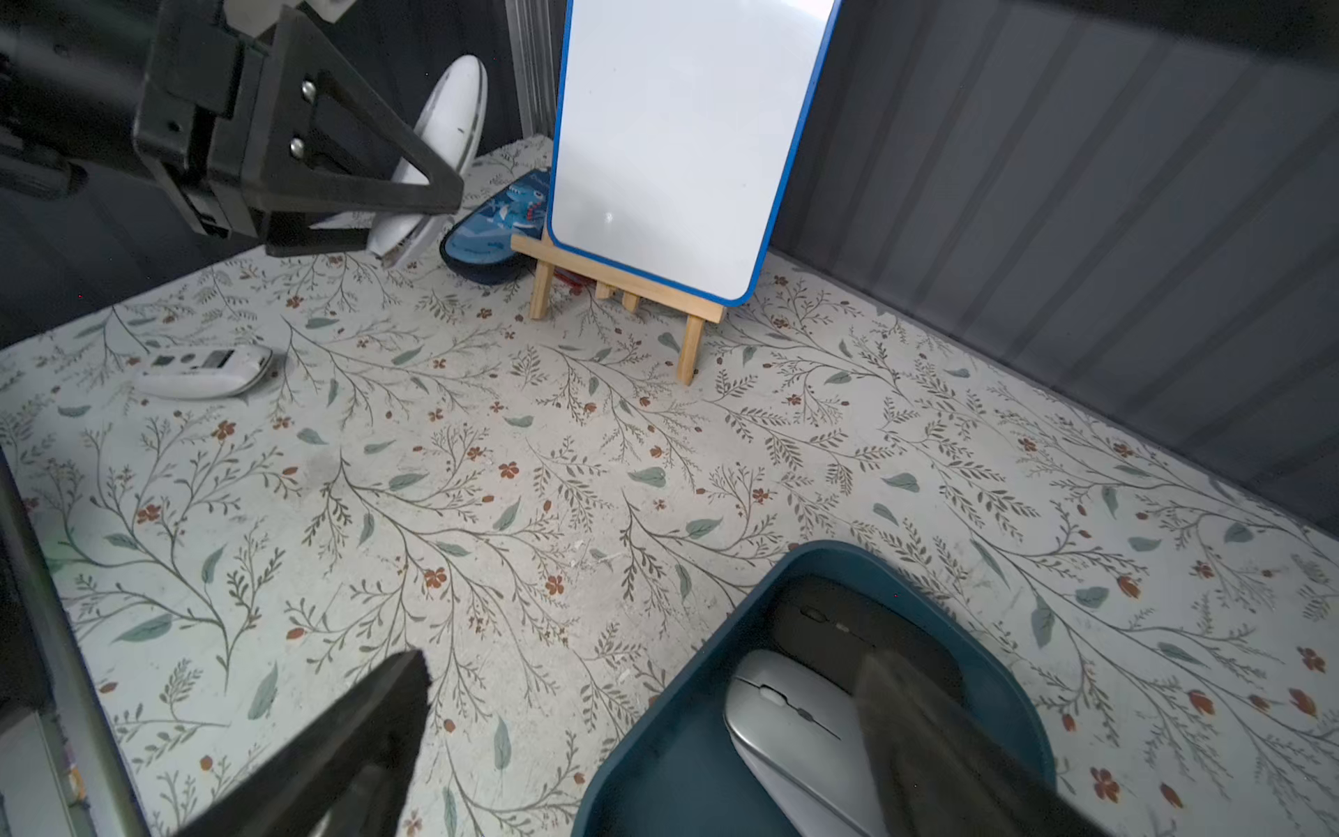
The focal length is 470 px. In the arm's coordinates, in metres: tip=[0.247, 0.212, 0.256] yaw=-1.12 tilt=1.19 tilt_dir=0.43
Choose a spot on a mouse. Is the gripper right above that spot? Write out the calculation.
Mouse: pixel (792, 722)
Spot straight below the gripper: (627, 793)
Error right in the picture ≈ 0.090 m
Error up in the picture ≈ 0.027 m
Picture right, in the arm's axes = (cos(yaw), sin(yaw)) = (cos(-1.12), sin(-1.12)) = (0.436, -0.900)
Picture up, in the arm's axes = (-sin(yaw), cos(yaw)) = (0.900, 0.436)
Move = error right × picture right + error up × picture up = 0.090 × (0.436, -0.900) + 0.027 × (0.900, 0.436) = (0.064, -0.069) m
New position = tip + move = (0.247, 0.212) + (0.064, -0.069) = (0.311, 0.143) m
Distance to move = √(0.064² + (-0.069)²) = 0.094 m
Lined up (within 0.02 m)? 0.094 ≥ 0.02, so no
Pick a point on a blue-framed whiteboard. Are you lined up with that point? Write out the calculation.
Blue-framed whiteboard: pixel (685, 91)
Spot straight below the gripper: (627, 793)
Error right in the picture ≈ 0.026 m
Error up in the picture ≈ 0.395 m
Picture right, in the arm's axes = (cos(yaw), sin(yaw)) = (cos(-1.12), sin(-1.12)) = (0.436, -0.900)
Picture up, in the arm's axes = (-sin(yaw), cos(yaw)) = (0.900, 0.436)
Move = error right × picture right + error up × picture up = 0.026 × (0.436, -0.900) + 0.395 × (0.900, 0.436) = (0.367, 0.149) m
New position = tip + move = (0.247, 0.212) + (0.367, 0.149) = (0.614, 0.361) m
Distance to move = √(0.367² + 0.149²) = 0.396 m
Lined up (within 0.02 m)? 0.396 ≥ 0.02, so no
